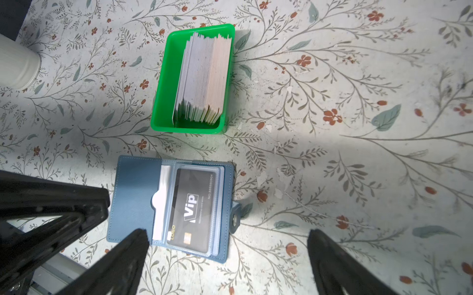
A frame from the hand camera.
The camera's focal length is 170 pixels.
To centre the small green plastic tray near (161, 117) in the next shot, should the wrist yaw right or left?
Left

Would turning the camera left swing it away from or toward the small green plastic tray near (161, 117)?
Toward

